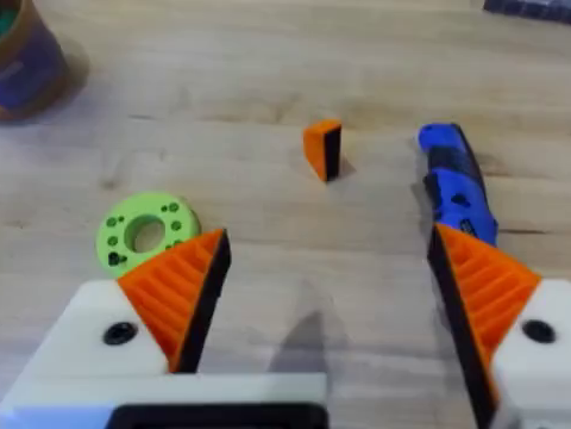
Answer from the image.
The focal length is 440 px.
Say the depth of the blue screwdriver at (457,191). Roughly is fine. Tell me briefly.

The blue screwdriver at (457,191) sits about 377mm away.

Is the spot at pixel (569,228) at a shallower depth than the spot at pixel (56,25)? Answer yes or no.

Yes

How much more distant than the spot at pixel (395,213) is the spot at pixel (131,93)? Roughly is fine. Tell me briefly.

88mm.

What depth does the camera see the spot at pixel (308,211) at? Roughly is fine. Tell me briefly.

Depth: 425mm.

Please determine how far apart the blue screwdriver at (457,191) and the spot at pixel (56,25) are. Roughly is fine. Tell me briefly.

Just about 515mm.

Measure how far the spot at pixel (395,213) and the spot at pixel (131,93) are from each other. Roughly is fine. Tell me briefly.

About 322mm, straight-line.

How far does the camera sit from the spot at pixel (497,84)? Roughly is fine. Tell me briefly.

Depth: 464mm.

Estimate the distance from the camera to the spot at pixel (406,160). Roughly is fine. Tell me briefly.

Maybe 437mm.

